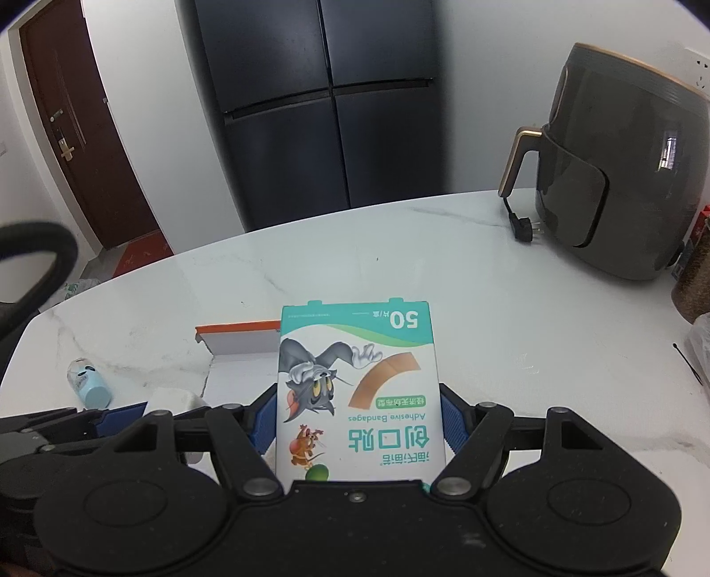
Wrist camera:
depth of the teal-and-white adhesive bandage box at (357, 386)
(in centimetres) Answer: 12.0cm.
depth of the orange-rimmed box at (240, 329)
(in centimetres) Answer: 32.3cm.
depth of the point at (159, 102)
(in centimetres) Answer: 81.7cm.
depth of the point at (461, 190)
(in centimetres) Answer: 127.3cm.
depth of the point at (214, 92)
(in centimetres) Answer: 92.6cm.
depth of the point at (554, 530)
(in centimetres) Answer: 3.9cm.
I want to know how far the point at (434, 473) is from the camera. (in centimetres) Answer: 10.3cm.
